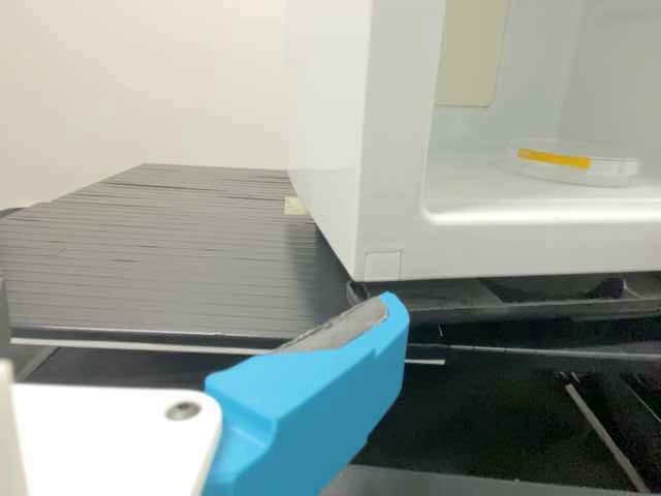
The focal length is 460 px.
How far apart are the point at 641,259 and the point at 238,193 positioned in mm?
460

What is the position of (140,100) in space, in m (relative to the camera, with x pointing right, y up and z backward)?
(-0.336, 0.260, -0.832)

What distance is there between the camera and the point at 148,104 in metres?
0.834

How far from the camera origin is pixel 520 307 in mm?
254

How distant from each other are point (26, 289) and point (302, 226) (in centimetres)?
24.7

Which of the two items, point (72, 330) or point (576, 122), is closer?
point (72, 330)

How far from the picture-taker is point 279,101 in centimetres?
82.7

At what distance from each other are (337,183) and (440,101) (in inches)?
10.82

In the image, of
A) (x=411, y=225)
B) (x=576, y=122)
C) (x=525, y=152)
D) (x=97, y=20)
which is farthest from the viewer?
(x=97, y=20)

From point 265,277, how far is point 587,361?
0.717 feet

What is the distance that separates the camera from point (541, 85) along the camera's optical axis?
50.0 cm

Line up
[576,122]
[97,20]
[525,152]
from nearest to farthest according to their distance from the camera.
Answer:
[525,152] < [576,122] < [97,20]

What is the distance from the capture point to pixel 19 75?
32.32 inches

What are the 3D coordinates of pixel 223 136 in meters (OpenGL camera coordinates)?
(-0.194, 0.201, -0.850)

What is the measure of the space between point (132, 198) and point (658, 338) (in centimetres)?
52.2

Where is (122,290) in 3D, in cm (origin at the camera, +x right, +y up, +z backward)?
(-14.2, -3.0, -32.0)

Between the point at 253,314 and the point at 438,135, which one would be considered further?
the point at 438,135

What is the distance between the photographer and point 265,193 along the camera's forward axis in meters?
0.618

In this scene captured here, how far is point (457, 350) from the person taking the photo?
269mm

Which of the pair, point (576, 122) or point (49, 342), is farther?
point (576, 122)

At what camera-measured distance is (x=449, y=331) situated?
28.2cm

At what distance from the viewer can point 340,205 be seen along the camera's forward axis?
10.39 inches

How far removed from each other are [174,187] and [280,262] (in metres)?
0.307
